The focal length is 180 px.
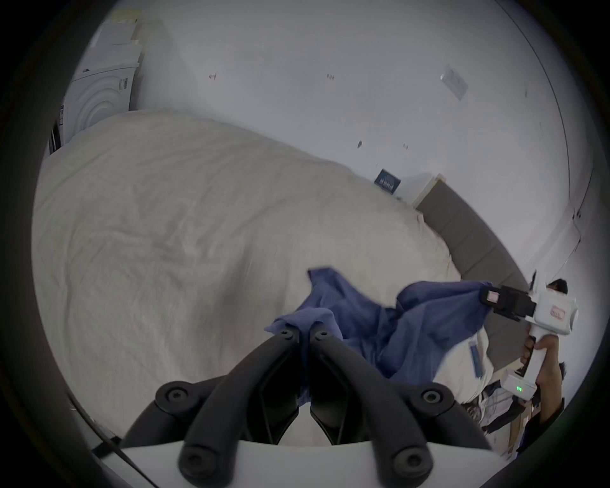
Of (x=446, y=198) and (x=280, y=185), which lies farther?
(x=446, y=198)

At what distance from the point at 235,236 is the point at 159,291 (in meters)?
0.167

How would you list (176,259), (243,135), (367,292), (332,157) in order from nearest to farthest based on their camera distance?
(176,259) → (367,292) → (243,135) → (332,157)

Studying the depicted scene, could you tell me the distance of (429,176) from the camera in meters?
1.056

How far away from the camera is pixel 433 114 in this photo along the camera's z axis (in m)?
0.750

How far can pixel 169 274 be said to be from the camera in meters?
0.218

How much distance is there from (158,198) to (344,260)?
441 millimetres

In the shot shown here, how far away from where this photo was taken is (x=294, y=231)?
401 mm

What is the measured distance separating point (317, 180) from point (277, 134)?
52.9cm

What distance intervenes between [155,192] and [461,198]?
52.29 inches

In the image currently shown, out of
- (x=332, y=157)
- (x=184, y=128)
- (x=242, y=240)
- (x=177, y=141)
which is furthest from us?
(x=332, y=157)

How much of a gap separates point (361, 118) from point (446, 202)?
28.23 inches

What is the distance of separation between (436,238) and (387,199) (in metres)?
0.354

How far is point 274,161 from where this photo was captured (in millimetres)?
629

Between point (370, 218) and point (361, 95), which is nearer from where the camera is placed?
point (370, 218)

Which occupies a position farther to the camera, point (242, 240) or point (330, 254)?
point (330, 254)

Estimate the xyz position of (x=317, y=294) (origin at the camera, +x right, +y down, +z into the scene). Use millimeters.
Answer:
(22, 89, 315)

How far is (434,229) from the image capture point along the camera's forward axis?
0.909 m

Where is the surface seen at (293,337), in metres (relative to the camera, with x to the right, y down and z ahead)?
(-0.006, 0.049, 0.087)

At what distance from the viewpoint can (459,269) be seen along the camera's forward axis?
67.3cm

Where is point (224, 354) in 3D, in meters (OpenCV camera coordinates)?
(-0.104, 0.142, 0.190)

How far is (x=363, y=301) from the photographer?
0.315m

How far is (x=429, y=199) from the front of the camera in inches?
39.74
